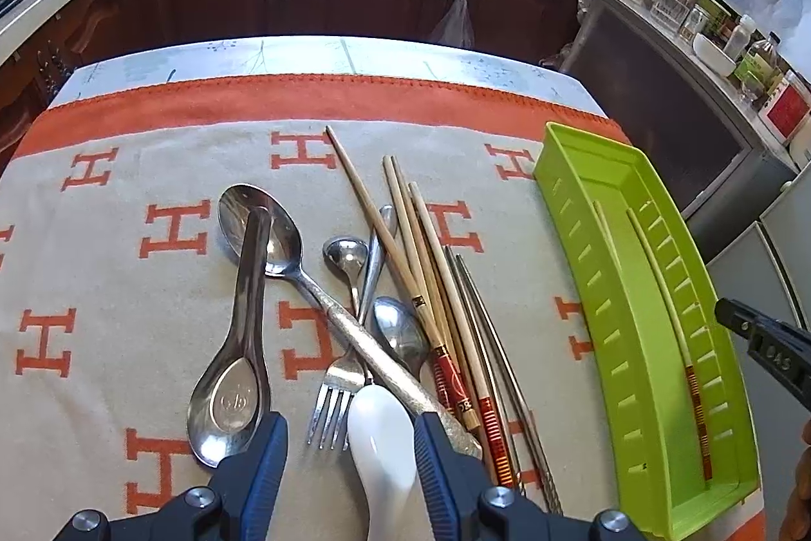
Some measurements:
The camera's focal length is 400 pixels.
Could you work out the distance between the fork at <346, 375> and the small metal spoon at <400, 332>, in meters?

~0.037 meters

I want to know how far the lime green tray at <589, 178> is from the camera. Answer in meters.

~0.299 meters

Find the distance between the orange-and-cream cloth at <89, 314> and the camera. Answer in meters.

~0.200 meters

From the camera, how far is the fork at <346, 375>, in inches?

~7.9 inches

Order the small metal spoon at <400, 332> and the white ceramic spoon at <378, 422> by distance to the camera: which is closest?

The white ceramic spoon

